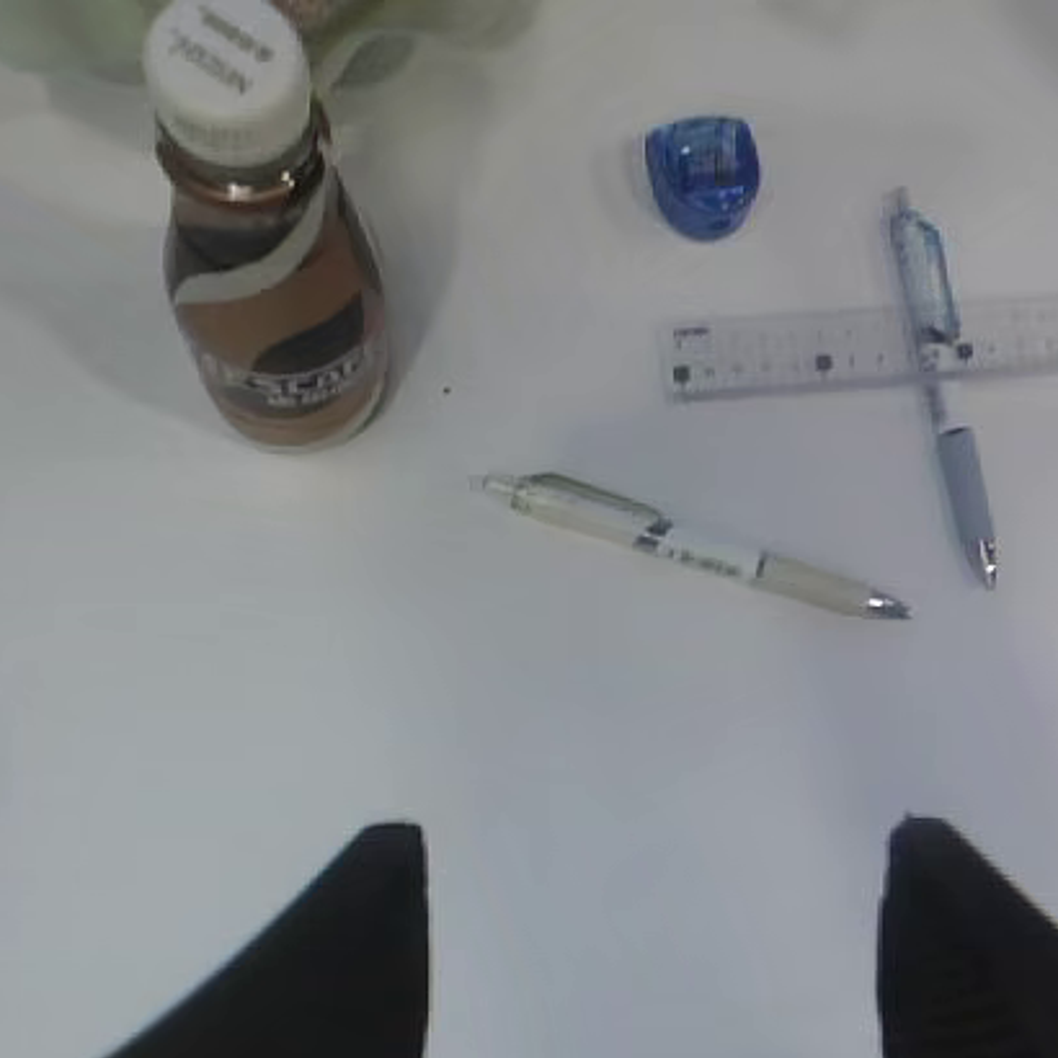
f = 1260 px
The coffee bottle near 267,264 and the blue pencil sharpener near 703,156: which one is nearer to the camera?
the coffee bottle

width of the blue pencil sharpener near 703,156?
about 3.7 centimetres

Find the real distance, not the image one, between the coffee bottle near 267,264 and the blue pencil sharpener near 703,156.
about 19.0 centimetres

